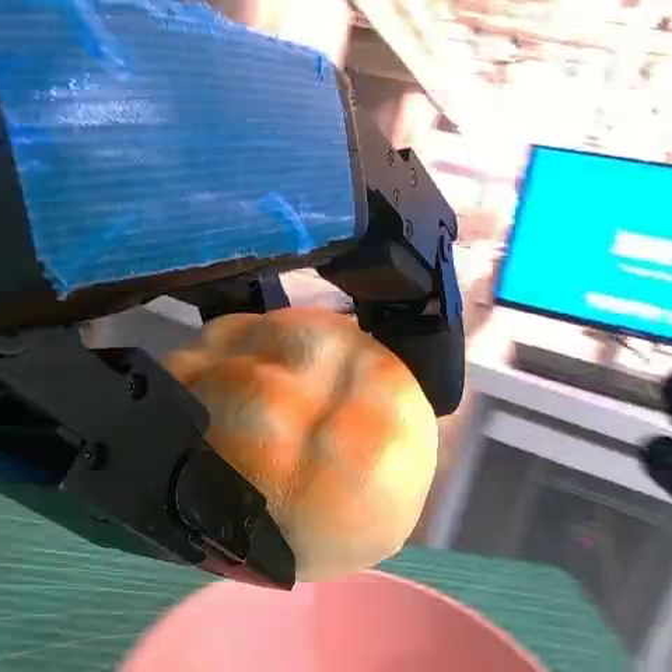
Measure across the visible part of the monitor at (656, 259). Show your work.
Actual size ≈ 34.8 cm
Opposite edges: (645, 336), (671, 166)
Size in the image = √((671 − 645)² + (336 − 166)²) = 172 px
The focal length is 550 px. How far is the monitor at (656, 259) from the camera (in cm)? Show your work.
Depth = focal length × actual size ÷ size in the image = 550 × 34.8 ÷ 172 = 111.3 cm
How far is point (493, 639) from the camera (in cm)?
28.6
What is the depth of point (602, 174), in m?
1.130
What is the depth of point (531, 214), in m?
1.181
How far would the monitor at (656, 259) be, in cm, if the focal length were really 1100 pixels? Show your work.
Depth = focal length × actual size ÷ size in the image = 1100 × 34.8 ÷ 172 = 222.6 cm
